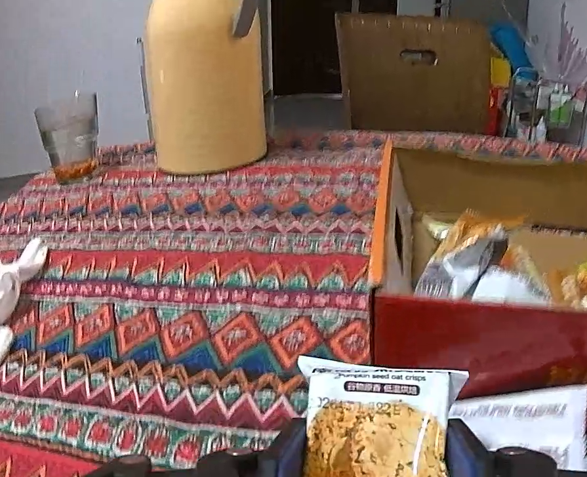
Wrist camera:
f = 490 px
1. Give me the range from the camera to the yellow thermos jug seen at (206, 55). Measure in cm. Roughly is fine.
Estimated at 51 cm.
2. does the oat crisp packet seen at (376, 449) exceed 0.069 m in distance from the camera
Yep
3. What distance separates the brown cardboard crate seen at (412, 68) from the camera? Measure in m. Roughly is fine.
1.12 m.
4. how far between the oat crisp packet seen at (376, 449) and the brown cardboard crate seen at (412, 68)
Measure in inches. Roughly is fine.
About 45 in.
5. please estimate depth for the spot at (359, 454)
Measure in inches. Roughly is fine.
About 5 in.
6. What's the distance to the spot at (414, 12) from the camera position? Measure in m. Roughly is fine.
Somewhere near 4.29 m.
